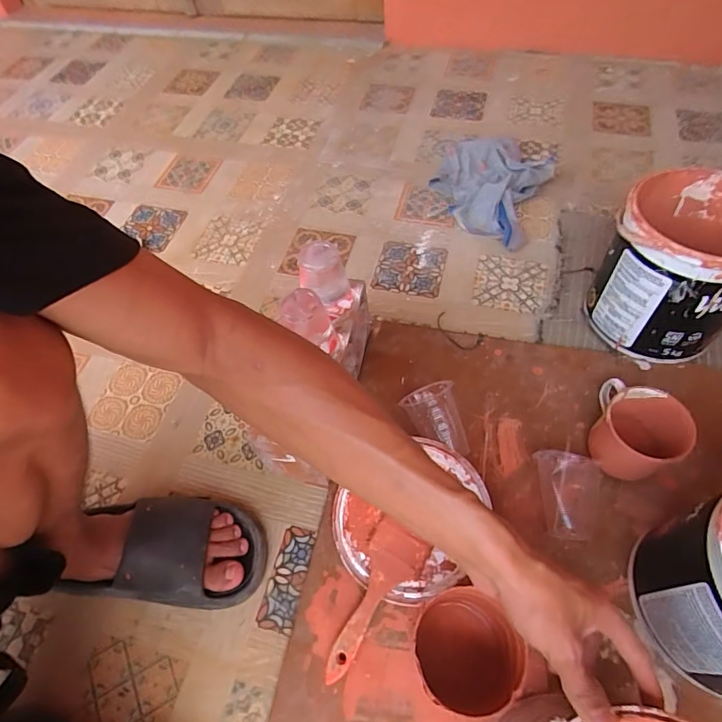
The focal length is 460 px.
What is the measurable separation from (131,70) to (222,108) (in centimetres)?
35.4

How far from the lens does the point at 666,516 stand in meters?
0.523

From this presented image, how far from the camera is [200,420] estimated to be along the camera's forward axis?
649mm

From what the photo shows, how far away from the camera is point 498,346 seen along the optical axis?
2.195 feet

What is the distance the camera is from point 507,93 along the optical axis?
3.464 feet

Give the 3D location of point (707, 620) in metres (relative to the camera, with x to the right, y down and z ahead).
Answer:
(0.283, 0.212, 0.380)

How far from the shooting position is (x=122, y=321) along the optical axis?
251mm

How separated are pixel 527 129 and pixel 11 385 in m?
1.029

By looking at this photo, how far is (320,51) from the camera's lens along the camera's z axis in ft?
3.870

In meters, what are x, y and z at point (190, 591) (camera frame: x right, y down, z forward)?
(-0.177, 0.240, 0.482)

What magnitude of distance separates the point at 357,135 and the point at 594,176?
477 millimetres

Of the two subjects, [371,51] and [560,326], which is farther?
[371,51]

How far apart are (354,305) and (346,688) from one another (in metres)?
0.417

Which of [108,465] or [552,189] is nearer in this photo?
[108,465]

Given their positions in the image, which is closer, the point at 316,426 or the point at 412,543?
the point at 316,426

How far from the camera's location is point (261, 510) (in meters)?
0.576

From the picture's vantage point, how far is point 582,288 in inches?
28.56

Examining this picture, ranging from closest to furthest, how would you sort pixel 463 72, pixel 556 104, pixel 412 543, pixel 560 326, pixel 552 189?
1. pixel 412 543
2. pixel 560 326
3. pixel 552 189
4. pixel 556 104
5. pixel 463 72

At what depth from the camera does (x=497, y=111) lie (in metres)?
1.055

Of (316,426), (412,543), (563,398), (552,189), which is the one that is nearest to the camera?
(316,426)

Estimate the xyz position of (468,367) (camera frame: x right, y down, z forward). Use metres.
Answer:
(0.151, 0.008, 0.650)

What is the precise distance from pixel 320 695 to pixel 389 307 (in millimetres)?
505

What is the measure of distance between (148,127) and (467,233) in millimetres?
803
